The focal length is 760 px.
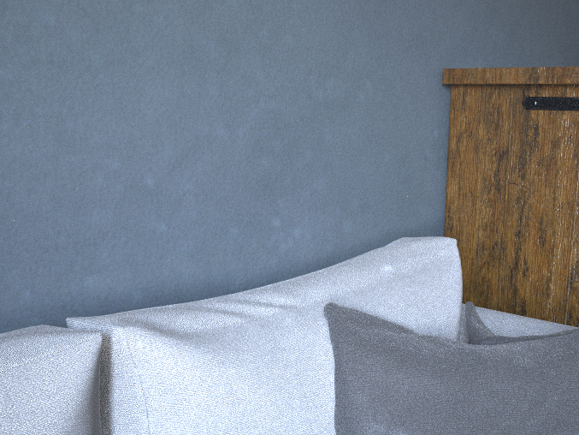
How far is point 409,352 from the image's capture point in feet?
3.98

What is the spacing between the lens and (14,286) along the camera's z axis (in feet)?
4.09

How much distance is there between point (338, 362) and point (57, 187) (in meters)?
0.55

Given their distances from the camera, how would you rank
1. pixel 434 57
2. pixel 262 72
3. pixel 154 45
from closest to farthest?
pixel 154 45 → pixel 262 72 → pixel 434 57

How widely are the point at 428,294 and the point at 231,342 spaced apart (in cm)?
50

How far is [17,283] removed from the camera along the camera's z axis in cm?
125

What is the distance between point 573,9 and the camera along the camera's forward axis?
8.21ft

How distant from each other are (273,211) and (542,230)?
0.71 m

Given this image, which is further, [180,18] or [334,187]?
[334,187]

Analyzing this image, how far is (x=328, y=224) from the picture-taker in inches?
69.8

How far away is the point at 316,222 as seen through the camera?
1.74 metres

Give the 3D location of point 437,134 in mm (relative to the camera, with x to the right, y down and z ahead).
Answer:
(397, -223, 2042)

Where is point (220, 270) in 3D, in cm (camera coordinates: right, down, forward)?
(-14, 11, 155)

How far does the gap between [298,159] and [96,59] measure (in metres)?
0.53

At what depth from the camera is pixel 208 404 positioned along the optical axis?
1.09 meters

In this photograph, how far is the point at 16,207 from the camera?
4.05 ft

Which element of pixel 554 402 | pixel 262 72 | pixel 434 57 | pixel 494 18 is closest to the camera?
pixel 554 402

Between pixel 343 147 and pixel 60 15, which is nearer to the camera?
pixel 60 15

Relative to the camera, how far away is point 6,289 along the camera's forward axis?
1.24 meters

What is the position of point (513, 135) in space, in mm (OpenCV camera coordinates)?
(565, -205, 1910)

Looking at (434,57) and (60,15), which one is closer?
(60,15)

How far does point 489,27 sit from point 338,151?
707 mm
